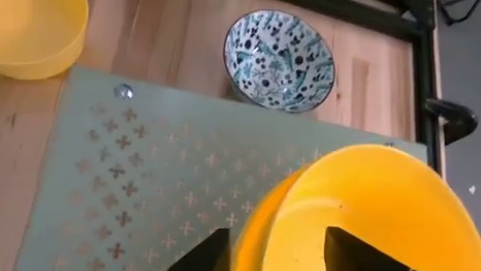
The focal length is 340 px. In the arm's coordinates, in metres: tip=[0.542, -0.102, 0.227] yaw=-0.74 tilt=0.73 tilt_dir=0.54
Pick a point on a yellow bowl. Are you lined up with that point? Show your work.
Yellow bowl: pixel (20, 33)
Spot straight below the gripper: (268, 247)
Gap right in the picture ≈ -0.192 m
Gap up in the picture ≈ 0.227 m
Picture right, in the arm's axes = (cos(yaw), sin(yaw)) = (cos(-0.74), sin(-0.74)) = (0.738, -0.674)
Picture up, in the arm's axes = (-sin(yaw), cos(yaw)) = (0.674, 0.738)
Move = gap right × picture right + gap up × picture up = -0.192 × (0.738, -0.674) + 0.227 × (0.674, 0.738) = (0.011, 0.297) m
Target = tip + move = (0.542, -0.102) + (0.011, 0.297) = (0.553, 0.195) m
Distance to move = √(0.011² + 0.297²) = 0.297 m
Lined up (within 0.02 m)? 0.297 ≥ 0.02, so no
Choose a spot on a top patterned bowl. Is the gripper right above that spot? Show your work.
Top patterned bowl: pixel (277, 52)
Spot straight below the gripper: (268, 247)
Gap right in the picture ≈ 0.072 m
Gap up in the picture ≈ 0.254 m
Picture right, in the arm's axes = (cos(yaw), sin(yaw)) = (cos(-0.74), sin(-0.74)) = (0.738, -0.674)
Picture up, in the arm's axes = (-sin(yaw), cos(yaw)) = (0.674, 0.738)
Move = gap right × picture right + gap up × picture up = 0.072 × (0.738, -0.674) + 0.254 × (0.674, 0.738) = (0.224, 0.139) m
Target = tip + move = (0.542, -0.102) + (0.224, 0.139) = (0.766, 0.037) m
Distance to move = √(0.224² + 0.139²) = 0.264 m
Lined up (within 0.02 m)? 0.264 ≥ 0.02, so no
